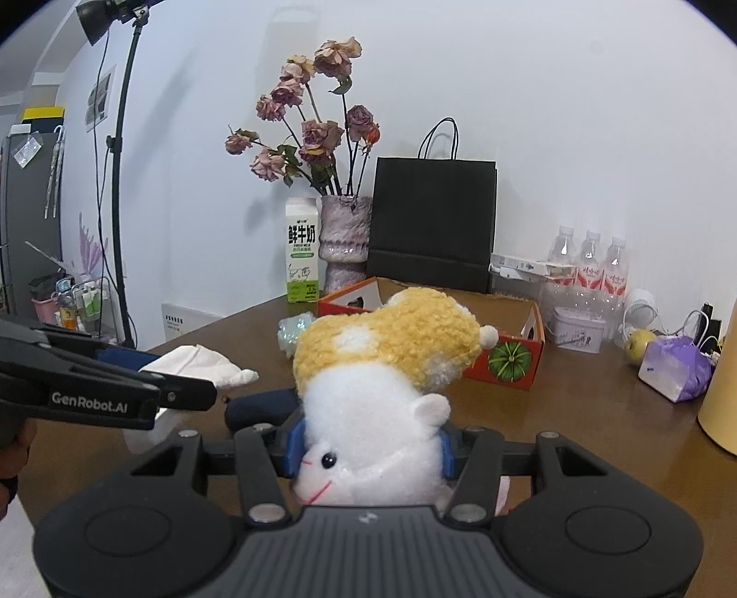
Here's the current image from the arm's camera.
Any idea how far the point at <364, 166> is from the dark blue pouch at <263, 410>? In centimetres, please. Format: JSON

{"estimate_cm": 66.1}

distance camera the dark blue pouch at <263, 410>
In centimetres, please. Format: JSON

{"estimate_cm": 30.1}

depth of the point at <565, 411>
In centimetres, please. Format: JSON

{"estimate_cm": 36.6}

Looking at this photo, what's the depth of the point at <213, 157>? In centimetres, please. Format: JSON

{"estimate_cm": 93.3}

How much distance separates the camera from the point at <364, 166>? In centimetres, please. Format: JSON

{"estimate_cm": 75.6}

